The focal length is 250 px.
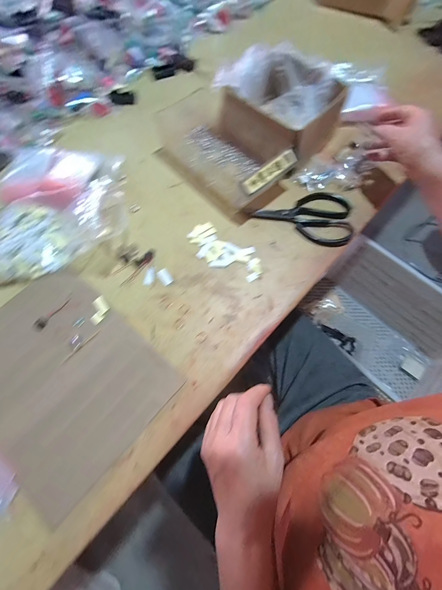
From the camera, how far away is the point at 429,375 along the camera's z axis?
0.995 metres

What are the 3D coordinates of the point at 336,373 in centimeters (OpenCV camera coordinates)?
(23.0, 15.6, 50.8)

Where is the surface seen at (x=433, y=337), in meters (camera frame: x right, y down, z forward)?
(0.834, 0.166, 0.999)

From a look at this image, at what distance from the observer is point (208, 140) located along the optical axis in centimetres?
50.9

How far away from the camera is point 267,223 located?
0.434m

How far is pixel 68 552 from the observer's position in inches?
10.44

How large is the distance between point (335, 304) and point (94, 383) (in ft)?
3.378

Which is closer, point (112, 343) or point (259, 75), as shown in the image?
point (112, 343)

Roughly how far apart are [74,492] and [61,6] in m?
0.960

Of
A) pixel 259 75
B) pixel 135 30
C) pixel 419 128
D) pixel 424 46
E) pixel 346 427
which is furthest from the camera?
pixel 424 46

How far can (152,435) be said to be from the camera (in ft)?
1.007

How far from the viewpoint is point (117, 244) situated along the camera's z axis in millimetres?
415

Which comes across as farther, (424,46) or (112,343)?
(424,46)

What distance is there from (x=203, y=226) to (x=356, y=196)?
0.915ft

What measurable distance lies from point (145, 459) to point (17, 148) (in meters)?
0.607

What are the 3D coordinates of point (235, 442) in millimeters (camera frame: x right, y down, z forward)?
(13, 133, 229)

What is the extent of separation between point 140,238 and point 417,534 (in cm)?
45.6

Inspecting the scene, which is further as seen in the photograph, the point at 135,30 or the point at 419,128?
the point at 135,30

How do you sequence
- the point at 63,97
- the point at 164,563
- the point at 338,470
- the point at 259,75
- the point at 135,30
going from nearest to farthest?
1. the point at 338,470
2. the point at 259,75
3. the point at 63,97
4. the point at 135,30
5. the point at 164,563

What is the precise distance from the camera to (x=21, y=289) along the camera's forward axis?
38.9 centimetres

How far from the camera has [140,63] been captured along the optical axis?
59.7cm

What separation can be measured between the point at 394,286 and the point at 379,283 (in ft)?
0.175

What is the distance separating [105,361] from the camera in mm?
343
